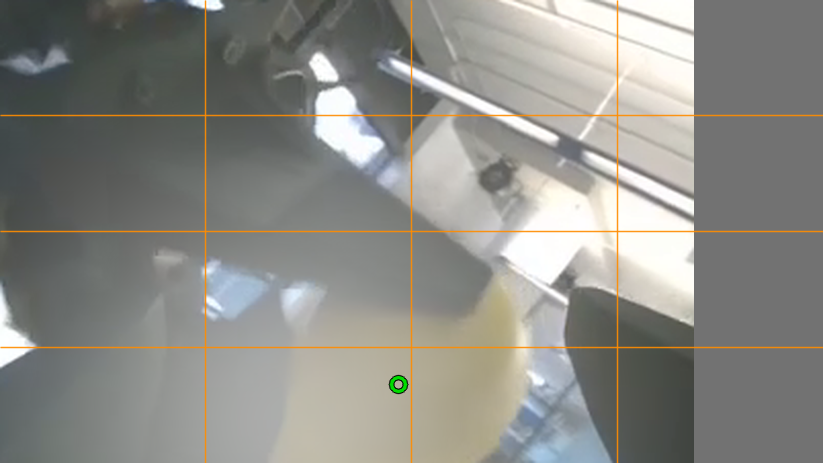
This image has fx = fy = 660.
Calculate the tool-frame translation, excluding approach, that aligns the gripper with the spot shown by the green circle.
Right 0.003 m; down 0.010 m
